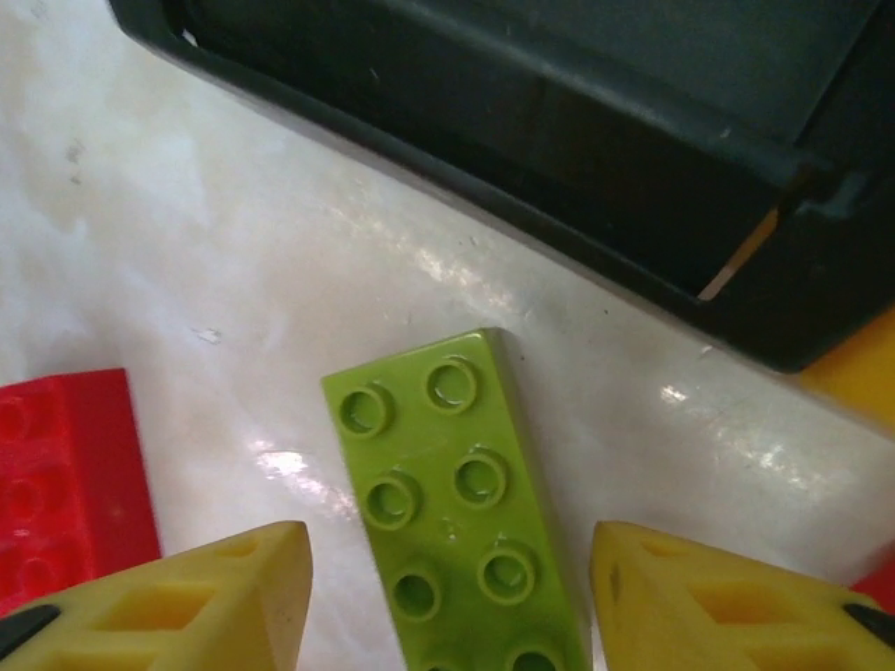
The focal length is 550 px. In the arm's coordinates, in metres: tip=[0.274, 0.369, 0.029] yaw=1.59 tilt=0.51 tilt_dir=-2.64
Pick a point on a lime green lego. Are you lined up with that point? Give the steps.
Lime green lego: pixel (448, 502)
Spot straight below the gripper: (453, 546)
Error right in the picture ≈ -0.001 m
Error up in the picture ≈ 0.008 m
Picture right, in the arm's axes = (cos(yaw), sin(yaw)) = (cos(1.59), sin(1.59)) = (-0.019, 1.000)
Picture up, in the arm's axes = (-sin(yaw), cos(yaw)) = (-1.000, -0.019)
Move = error right × picture right + error up × picture up = -0.001 × (-0.019, 1.000) + 0.008 × (-1.000, -0.019) = (-0.008, -0.001) m
Goal = tip + move = (0.274, 0.369) + (-0.008, -0.001) = (0.266, 0.368) m
Distance to move = √((-0.008)² + (-0.001)²) = 0.008 m
Lined up (within 0.02 m)? 0.008 < 0.02, so yes
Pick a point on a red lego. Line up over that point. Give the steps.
Red lego: pixel (63, 475)
Spot straight below the gripper: (453, 546)
Error right in the picture ≈ -0.083 m
Error up in the picture ≈ 0.008 m
Picture right, in the arm's axes = (cos(yaw), sin(yaw)) = (cos(1.59), sin(1.59)) = (-0.019, 1.000)
Picture up, in the arm's axes = (-sin(yaw), cos(yaw)) = (-1.000, -0.019)
Move = error right × picture right + error up × picture up = -0.083 × (-0.019, 1.000) + 0.008 × (-1.000, -0.019) = (-0.006, -0.083) m
Goal = tip + move = (0.274, 0.369) + (-0.006, -0.083) = (0.268, 0.286) m
Distance to move = √((-0.006)² + (-0.083)²) = 0.083 m
Lined up before the move (within 0.02 m)? 0.083 ≥ 0.02, so no
